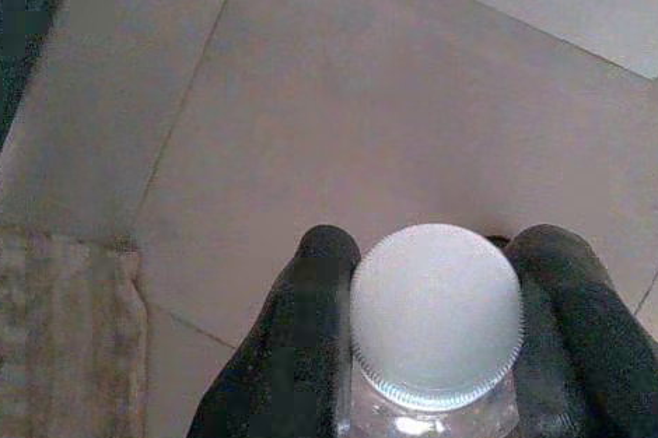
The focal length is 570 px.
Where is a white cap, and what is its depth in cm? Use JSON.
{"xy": [434, 312], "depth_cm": 8.4}
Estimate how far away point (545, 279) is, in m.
0.083
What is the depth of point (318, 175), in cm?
67.8
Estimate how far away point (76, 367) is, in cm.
73.9
